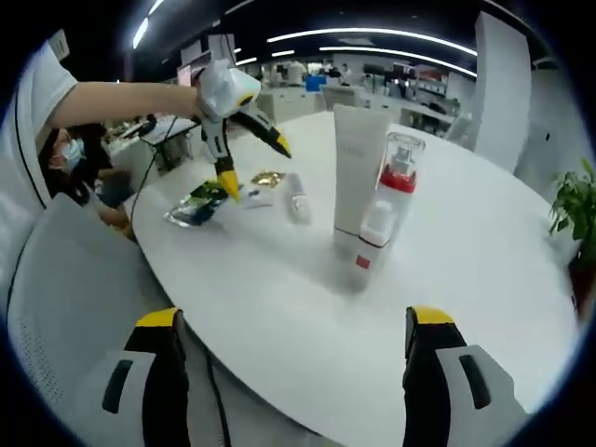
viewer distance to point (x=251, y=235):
308 millimeters
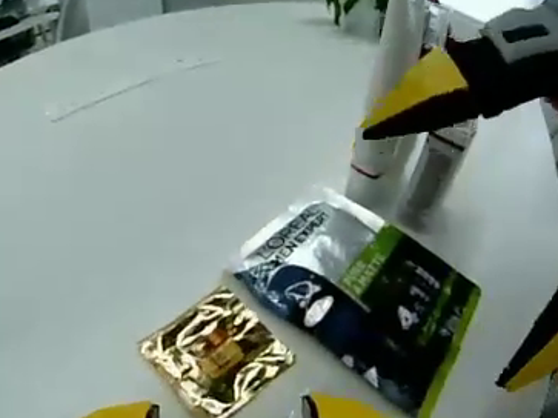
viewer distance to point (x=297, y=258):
211 millimeters
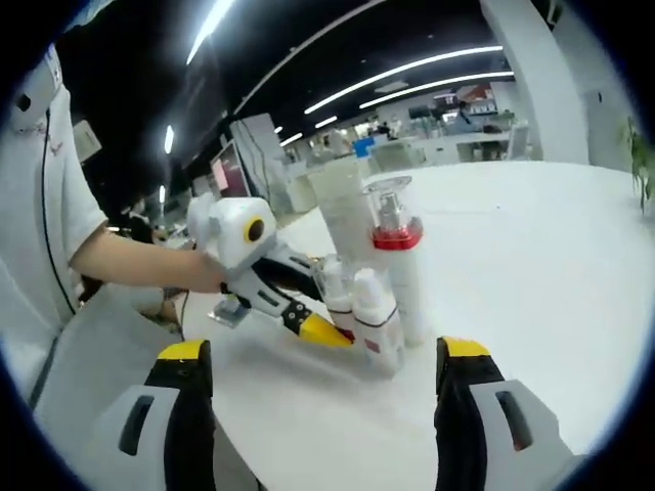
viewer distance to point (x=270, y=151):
4089 millimeters
